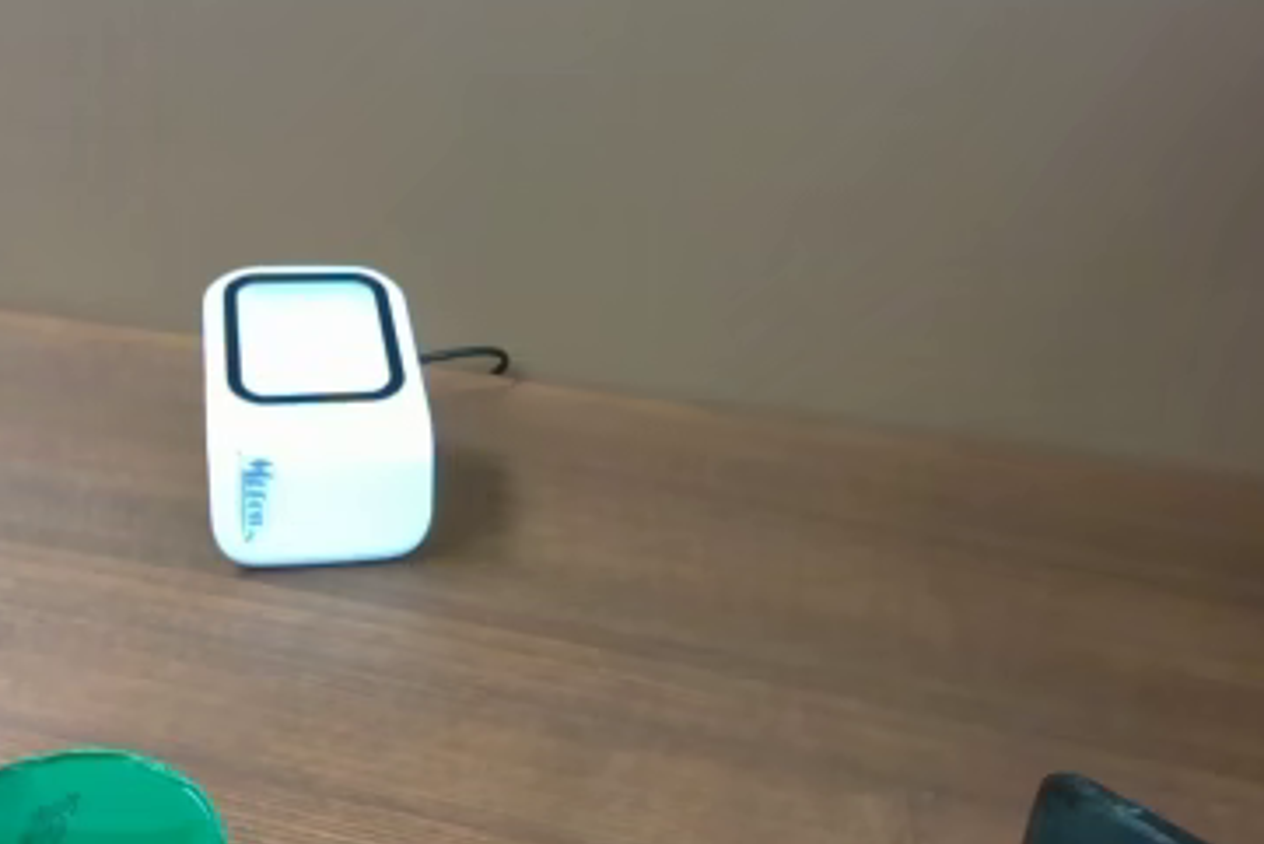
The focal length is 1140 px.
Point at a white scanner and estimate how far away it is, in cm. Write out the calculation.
Pixel: (320, 414)
Edges: (206, 419), (427, 411)
Size in the image = sqrt((427 - 206)^2 + (419 - 411)^2) = 221 px
True size: about 8.6 cm
Depth = focal length * true size / size in the image = 1140 * 8.6 / 221 = 44.4 cm
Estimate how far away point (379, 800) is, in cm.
34.8
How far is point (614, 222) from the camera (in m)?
0.60
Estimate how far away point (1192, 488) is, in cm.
56.9
